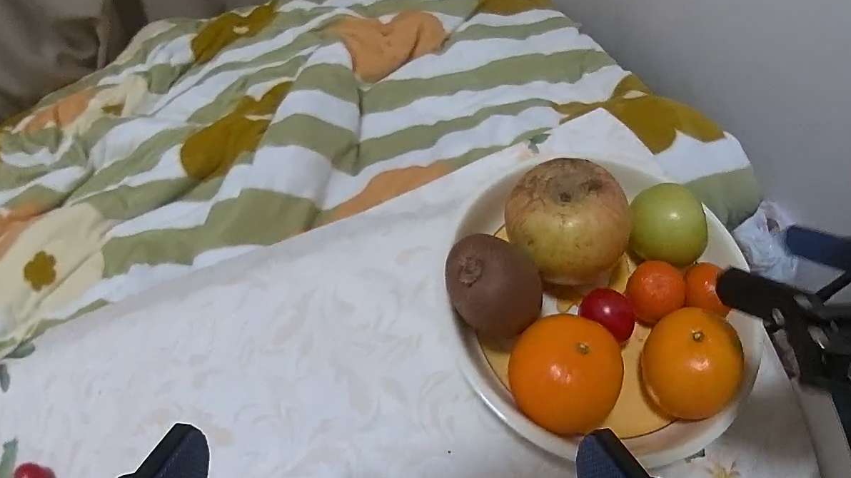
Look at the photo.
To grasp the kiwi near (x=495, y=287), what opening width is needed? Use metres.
0.053m or so.
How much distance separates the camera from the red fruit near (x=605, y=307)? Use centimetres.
Roughly 21.6cm.
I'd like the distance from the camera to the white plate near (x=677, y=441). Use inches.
It's about 7.1in away.
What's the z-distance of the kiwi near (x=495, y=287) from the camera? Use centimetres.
Approximately 19.8cm.
